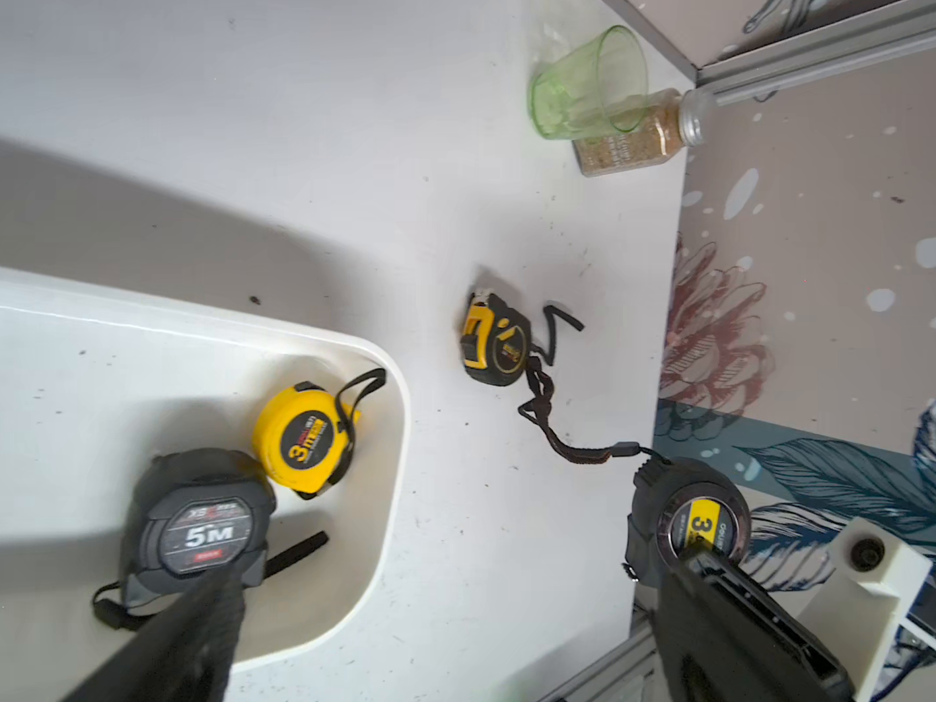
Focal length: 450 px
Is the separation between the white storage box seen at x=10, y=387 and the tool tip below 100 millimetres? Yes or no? No
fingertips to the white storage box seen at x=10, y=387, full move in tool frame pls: 208 millimetres to the left, 28 millimetres down, 114 millimetres forward
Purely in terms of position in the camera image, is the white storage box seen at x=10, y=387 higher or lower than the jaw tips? Higher
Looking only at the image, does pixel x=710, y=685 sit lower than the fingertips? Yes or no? Yes
